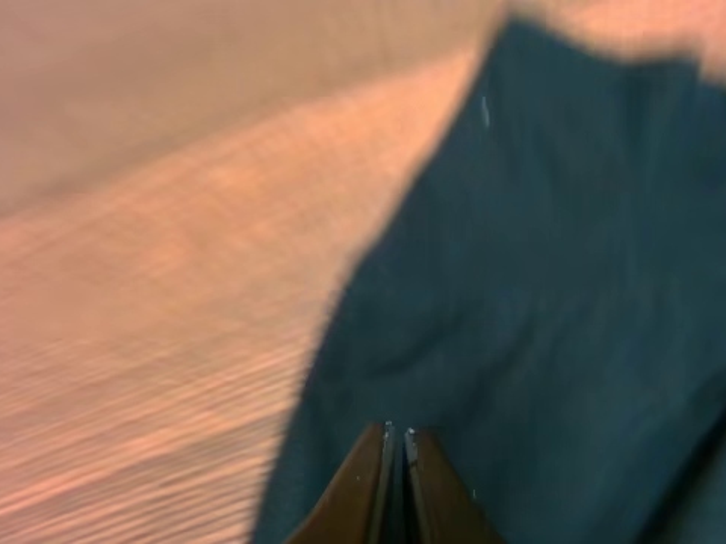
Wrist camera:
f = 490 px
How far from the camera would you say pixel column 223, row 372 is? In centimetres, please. 22.0
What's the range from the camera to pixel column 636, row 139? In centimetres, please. 21.8
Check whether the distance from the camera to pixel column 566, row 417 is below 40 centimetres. yes
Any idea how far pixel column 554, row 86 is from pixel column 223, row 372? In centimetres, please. 21.7
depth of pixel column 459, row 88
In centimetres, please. 26.6
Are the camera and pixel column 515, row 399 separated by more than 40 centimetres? no
